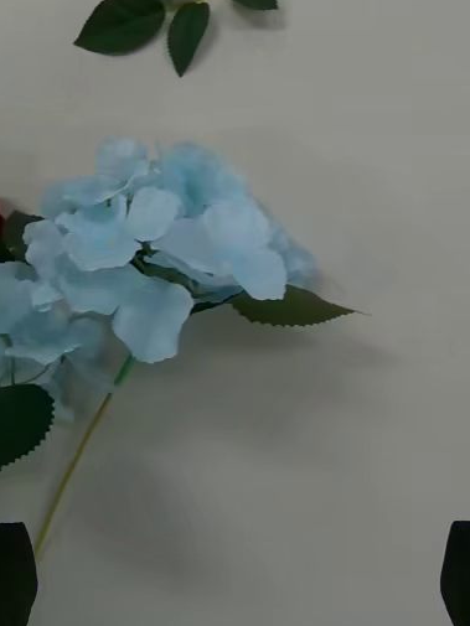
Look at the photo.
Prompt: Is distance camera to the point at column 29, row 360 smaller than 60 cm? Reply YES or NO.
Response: YES.

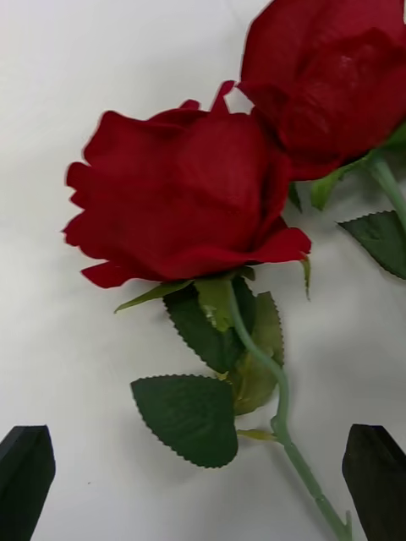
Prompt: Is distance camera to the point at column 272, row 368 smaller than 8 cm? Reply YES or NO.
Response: NO.

